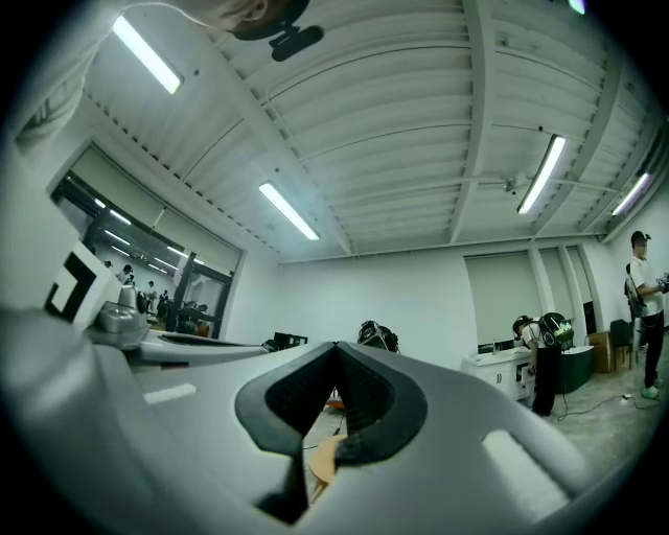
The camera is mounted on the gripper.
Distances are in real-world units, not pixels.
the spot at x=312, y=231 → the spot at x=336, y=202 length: 0.5m
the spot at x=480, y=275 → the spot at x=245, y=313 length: 4.5m
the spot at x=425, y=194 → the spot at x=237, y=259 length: 3.6m
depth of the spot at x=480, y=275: 2.2m
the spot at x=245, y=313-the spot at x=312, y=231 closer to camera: The spot at x=312, y=231
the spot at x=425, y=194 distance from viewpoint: 1.8m
